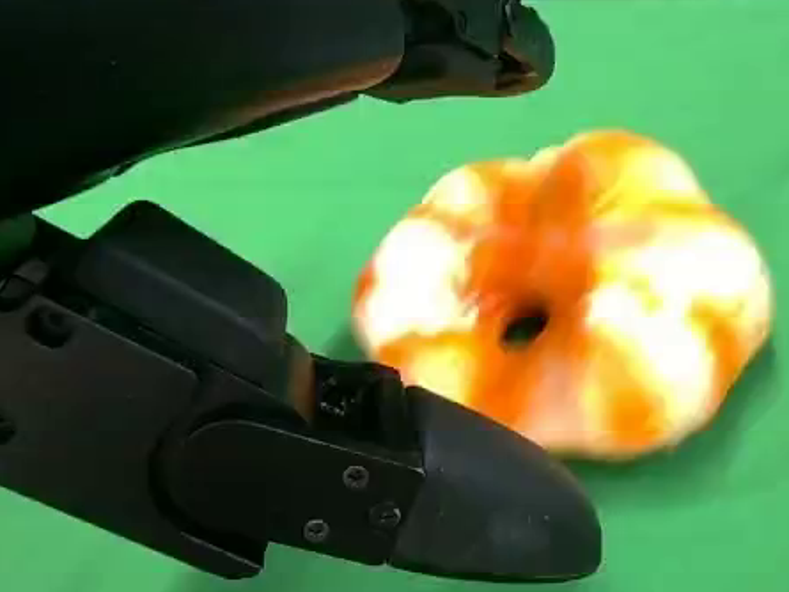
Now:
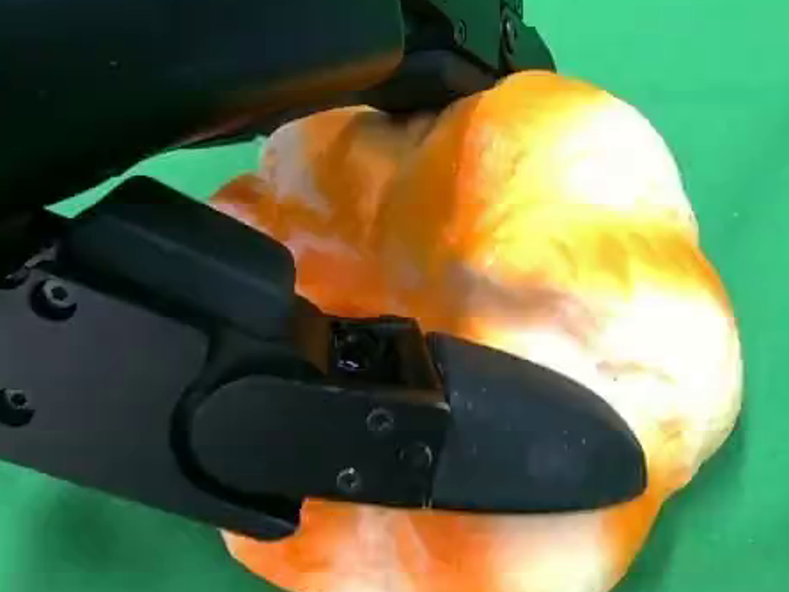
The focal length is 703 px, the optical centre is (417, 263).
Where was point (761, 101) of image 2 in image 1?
[736, 192]
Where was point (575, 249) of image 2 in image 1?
[650, 232]
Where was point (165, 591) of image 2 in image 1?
hidden
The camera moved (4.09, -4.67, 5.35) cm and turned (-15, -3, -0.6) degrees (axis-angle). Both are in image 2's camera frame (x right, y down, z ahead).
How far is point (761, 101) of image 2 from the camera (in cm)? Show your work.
Same point in image 1: (736, 192)
Lens distortion: small
Corrected for the turn = (736, 192) rotated by (15, 3, 0.6) degrees = (806, -4)
Parallax in y = -4 − 101 = -105 px
Pixels from centre = -4 − 263 = -267 px
Depth = (focal length × move down − pixels from centre × move ahead) ÷ parallax = (703 × (-4.67) − (-267) × 5.35) ÷ (-105) = (-3283.01 − (-1428.45)) ÷ (-105) = -1854.56 ÷ (-105) = 17.7 cm
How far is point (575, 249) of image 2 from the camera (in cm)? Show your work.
Same point in image 1: (650, 232)
Lens distortion: small
Corrected for the turn = (650, 232) rotated by (15, 3, 0.6) degrees = (705, 41)
Parallax in y = 41 − 249 = -208 px
Pixels from centre = 41 − 263 = -222 px
Depth = (focal length × move down − pixels from centre × move ahead) ÷ parallax = (703 × (-4.67) − (-222) × 5.35) ÷ (-208) = (-3283.01 − (-1187.7)) ÷ (-208) = -2095.31 ÷ (-208) = 10.1 cm
